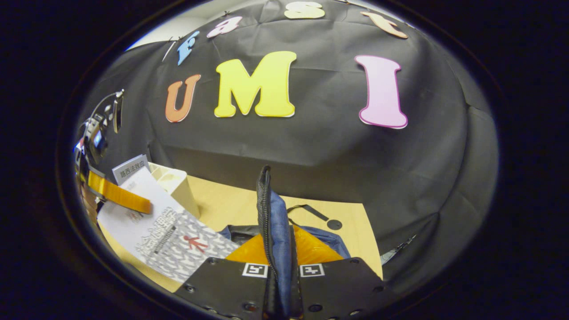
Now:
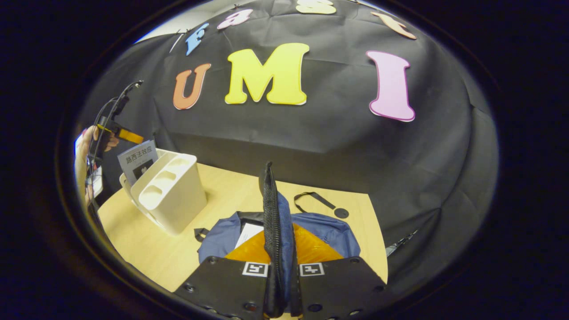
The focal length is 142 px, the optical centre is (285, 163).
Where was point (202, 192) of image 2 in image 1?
[195, 206]
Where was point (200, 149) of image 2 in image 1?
[192, 163]
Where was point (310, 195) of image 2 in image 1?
[302, 208]
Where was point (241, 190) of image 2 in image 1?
[233, 204]
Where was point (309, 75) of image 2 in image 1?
[296, 85]
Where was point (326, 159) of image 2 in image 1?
[316, 171]
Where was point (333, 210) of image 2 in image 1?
[326, 221]
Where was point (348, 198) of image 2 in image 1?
[341, 209]
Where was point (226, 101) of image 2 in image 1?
[216, 114]
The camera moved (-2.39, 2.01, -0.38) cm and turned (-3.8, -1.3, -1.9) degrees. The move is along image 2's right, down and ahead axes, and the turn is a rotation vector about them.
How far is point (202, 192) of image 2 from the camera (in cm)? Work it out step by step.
Same point in image 1: (195, 206)
Lens distortion: too large to triangulate
Depth by eye ≈ 40.4 cm
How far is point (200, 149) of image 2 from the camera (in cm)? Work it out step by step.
Same point in image 1: (192, 163)
Lens distortion: too large to triangulate
Depth by eye ≈ 64.5 cm
